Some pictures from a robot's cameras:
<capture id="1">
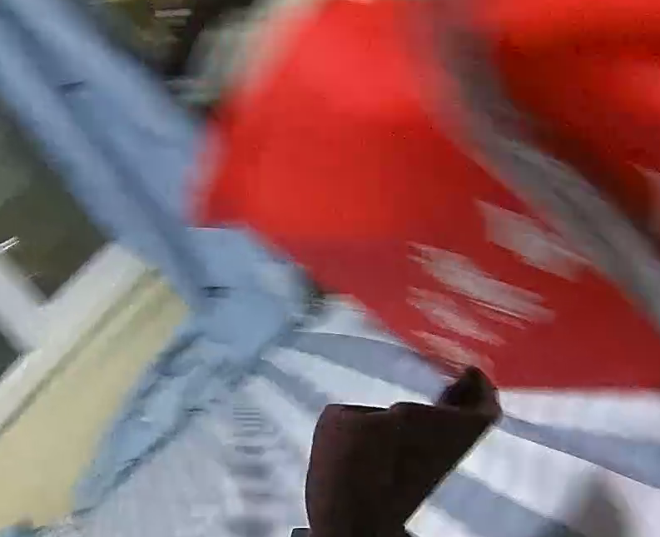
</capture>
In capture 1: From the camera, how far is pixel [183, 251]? 109.8 cm
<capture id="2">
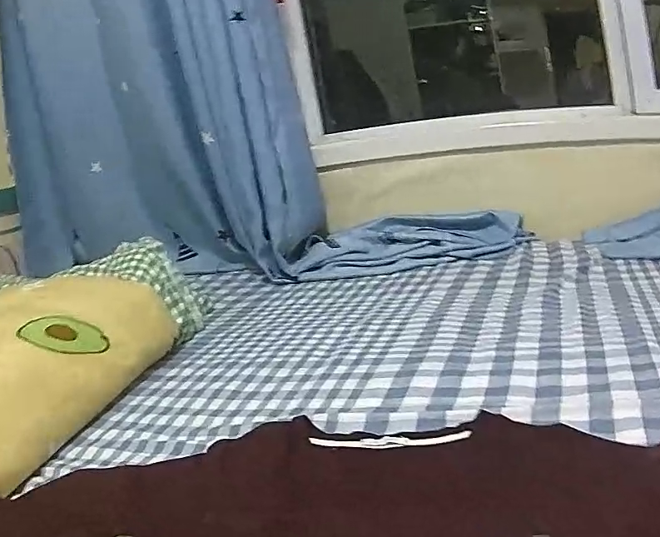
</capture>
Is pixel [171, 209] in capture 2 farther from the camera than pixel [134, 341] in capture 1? yes
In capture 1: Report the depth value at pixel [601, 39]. 13.9 cm
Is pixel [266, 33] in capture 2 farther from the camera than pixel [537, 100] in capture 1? yes
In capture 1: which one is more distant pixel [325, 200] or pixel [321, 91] pixel [325, 200]
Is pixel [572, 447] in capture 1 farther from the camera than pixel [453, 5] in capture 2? no
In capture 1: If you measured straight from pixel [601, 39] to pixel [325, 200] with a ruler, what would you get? 19.7 cm
